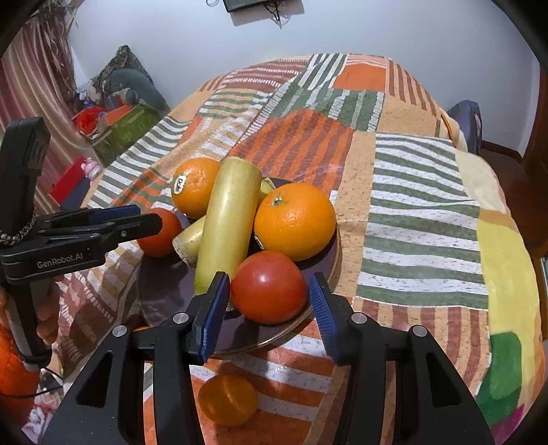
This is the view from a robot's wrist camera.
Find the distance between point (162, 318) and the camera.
14.6 centimeters
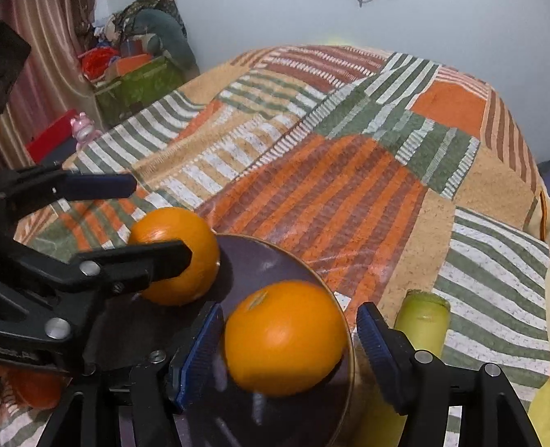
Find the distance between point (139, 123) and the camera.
34.3 centimeters
